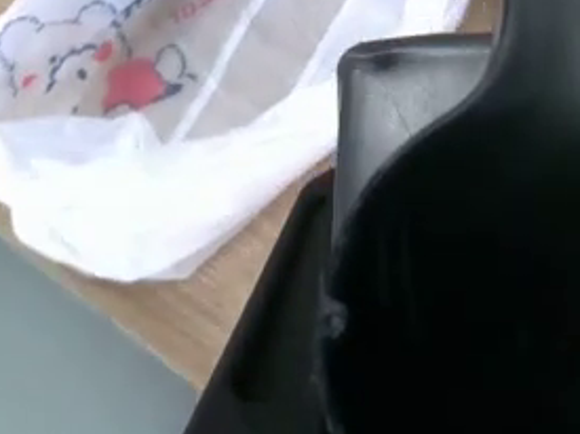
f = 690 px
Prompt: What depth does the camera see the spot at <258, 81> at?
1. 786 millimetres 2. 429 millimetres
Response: 2.

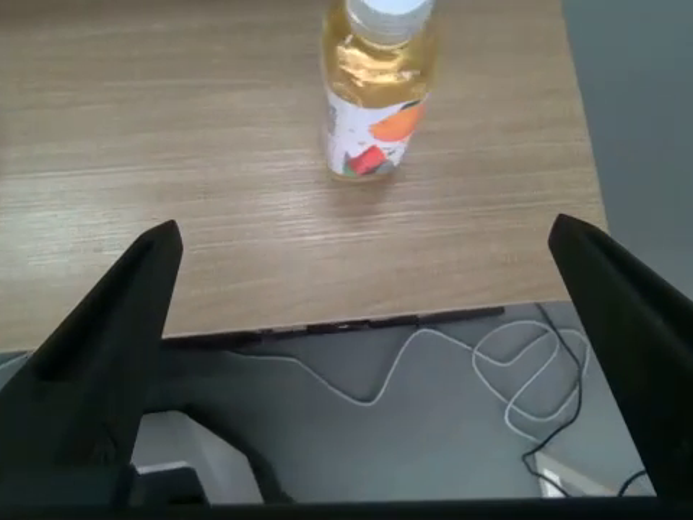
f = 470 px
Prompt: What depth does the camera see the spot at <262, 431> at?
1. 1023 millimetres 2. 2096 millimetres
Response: 1.

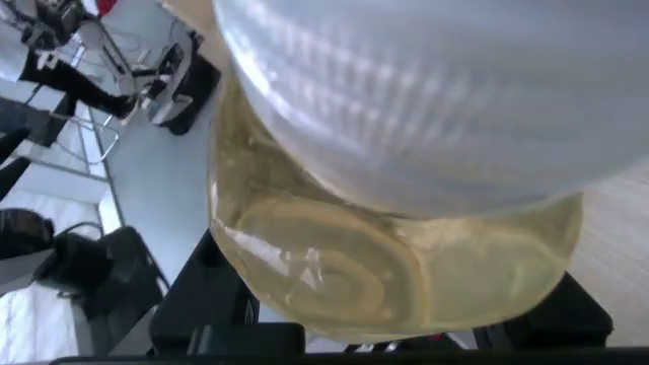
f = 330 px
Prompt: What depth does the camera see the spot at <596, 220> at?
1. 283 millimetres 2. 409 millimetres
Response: 1.

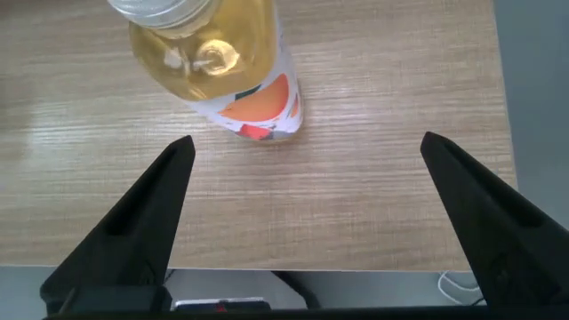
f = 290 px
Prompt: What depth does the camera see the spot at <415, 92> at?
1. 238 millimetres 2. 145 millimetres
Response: 1.

